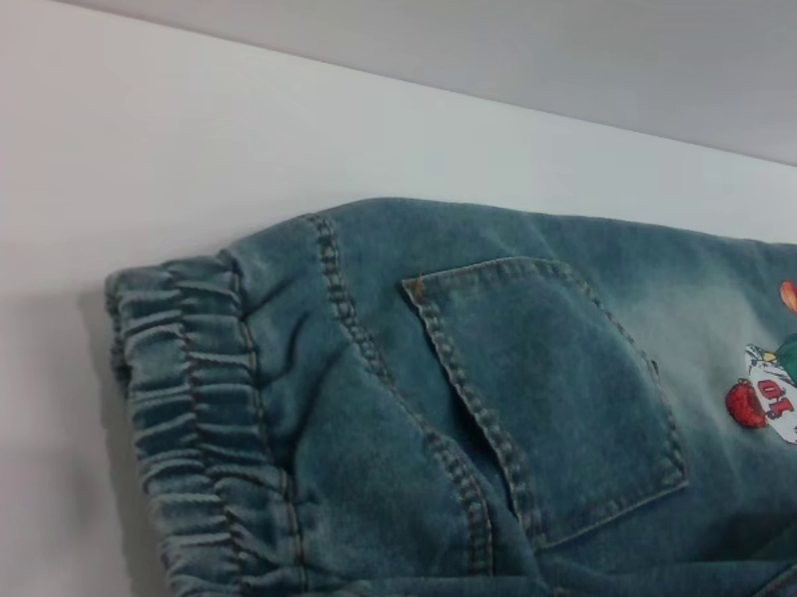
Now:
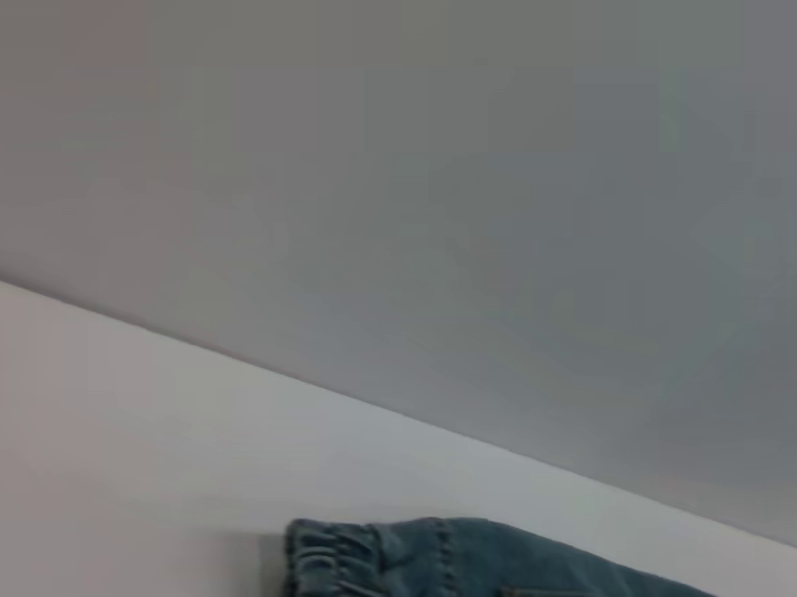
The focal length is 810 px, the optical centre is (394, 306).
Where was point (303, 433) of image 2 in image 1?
[126, 85]
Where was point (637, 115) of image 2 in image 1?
out of view
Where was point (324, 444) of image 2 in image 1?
[157, 96]
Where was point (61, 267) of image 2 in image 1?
out of view
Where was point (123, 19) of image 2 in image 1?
out of view
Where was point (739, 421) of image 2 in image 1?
[680, 15]
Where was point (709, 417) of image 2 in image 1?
[645, 13]
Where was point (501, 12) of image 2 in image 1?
out of view
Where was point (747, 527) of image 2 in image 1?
[685, 140]
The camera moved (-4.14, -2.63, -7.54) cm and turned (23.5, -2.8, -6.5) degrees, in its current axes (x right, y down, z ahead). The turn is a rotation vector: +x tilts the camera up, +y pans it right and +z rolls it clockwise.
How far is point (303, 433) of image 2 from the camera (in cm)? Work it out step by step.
Same point in image 1: (126, 85)
Lens distortion: small
With the camera's turn undone = (126, 85) rotated by (-23.5, 2.8, 6.5) degrees = (184, 398)
Shift in x = 184 - 303 = -119 px
Pixels from centre = 184 - 394 = -210 px
Depth = (focal length * move right - pixels from centre * move ahead) / shift = (810 * (-4.14) - (-210) * (-7.54)) / (-119) = (-3353.4 - 1583.4) / (-119) = -4936.8 / (-119) = 41.5 cm
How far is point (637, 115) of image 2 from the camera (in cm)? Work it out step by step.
Same point in image 1: out of view, so can't triangulate
Estimated depth ≈ 38.2 cm
